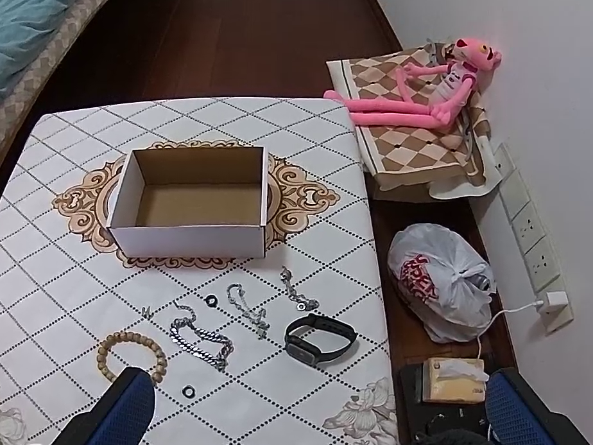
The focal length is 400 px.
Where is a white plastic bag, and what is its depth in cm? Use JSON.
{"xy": [442, 289], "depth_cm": 78.3}
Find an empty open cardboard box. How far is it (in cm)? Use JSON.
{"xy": [194, 200], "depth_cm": 50.4}
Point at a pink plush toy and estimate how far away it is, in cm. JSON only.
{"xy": [449, 110], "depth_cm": 82.9}
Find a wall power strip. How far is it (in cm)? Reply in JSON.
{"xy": [534, 232], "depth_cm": 75.2}
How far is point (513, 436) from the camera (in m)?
0.089
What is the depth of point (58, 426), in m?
0.344
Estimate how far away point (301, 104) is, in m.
0.622
